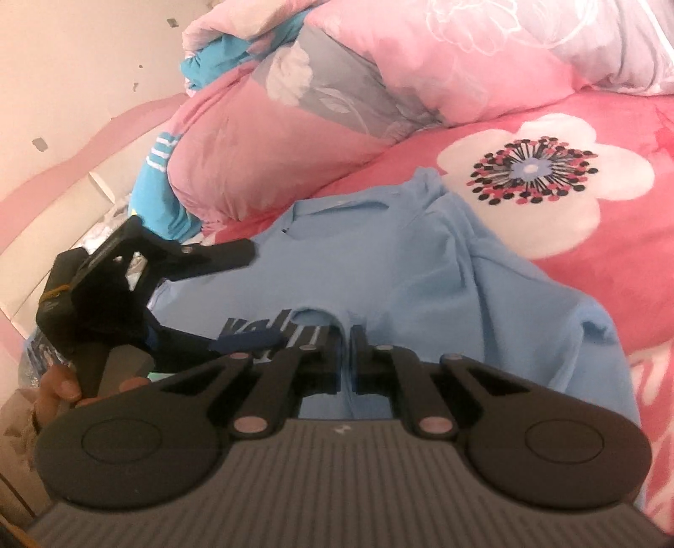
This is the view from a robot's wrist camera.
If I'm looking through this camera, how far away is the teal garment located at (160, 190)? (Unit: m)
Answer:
I'd say 0.543 meters.
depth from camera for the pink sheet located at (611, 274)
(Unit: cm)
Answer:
About 13.5 centimeters from the camera.
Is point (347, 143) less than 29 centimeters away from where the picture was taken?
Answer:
no
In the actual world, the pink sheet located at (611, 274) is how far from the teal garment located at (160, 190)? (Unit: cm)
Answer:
Estimated: 68.0 centimeters.
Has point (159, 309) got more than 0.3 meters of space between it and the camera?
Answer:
yes
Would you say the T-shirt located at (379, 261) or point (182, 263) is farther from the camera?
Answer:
I think the T-shirt located at (379, 261).
